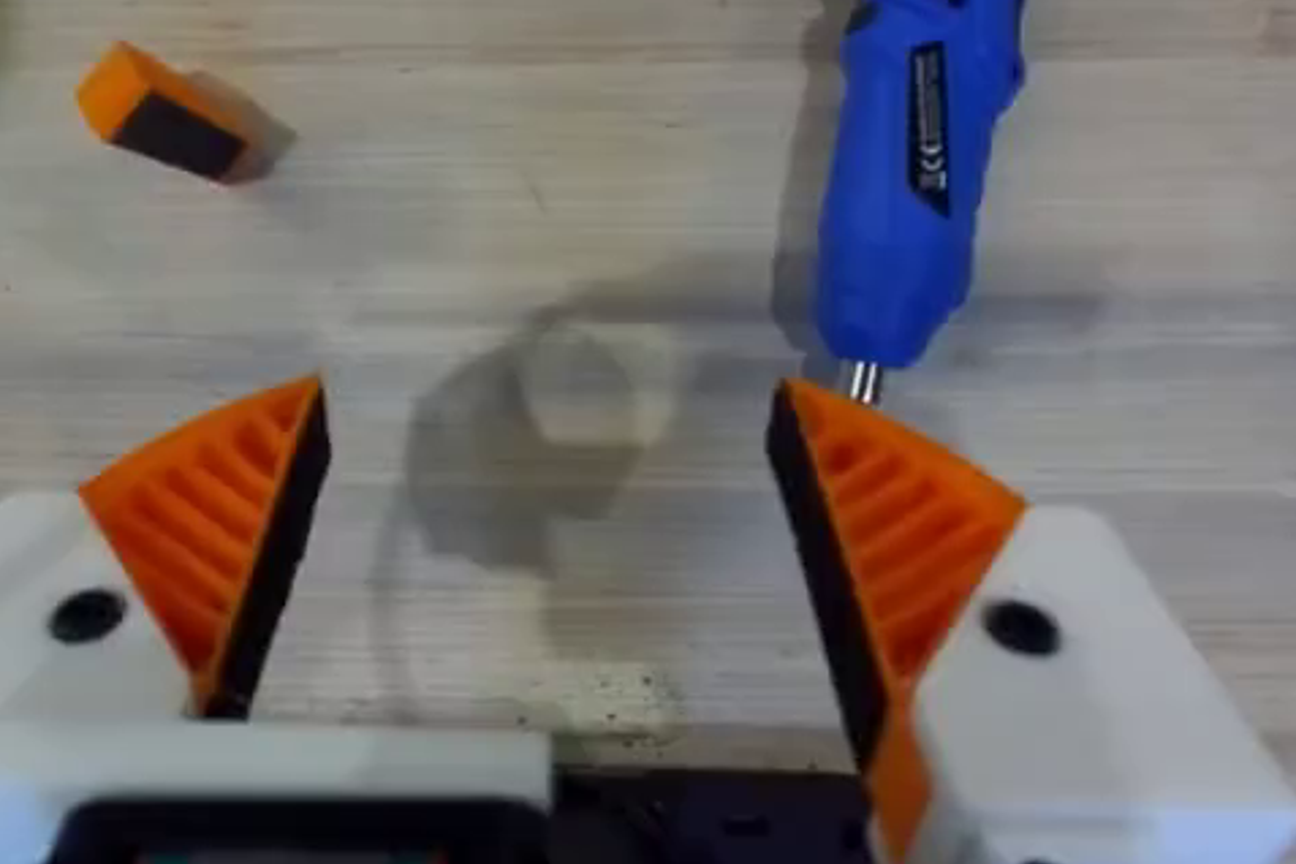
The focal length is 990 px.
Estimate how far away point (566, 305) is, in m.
0.344
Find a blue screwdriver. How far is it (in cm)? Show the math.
Location: (933, 63)
Endpoints: (837, 131), (991, 151)
Size in pixels = √((991 − 837)² + (151 − 131)²) = 155 px
True size ≈ 4.5 cm
Depth = focal length × true size ÷ size in pixels = 990 × 4.5 ÷ 155 = 28.7 cm
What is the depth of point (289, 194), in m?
0.348
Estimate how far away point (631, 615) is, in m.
0.347
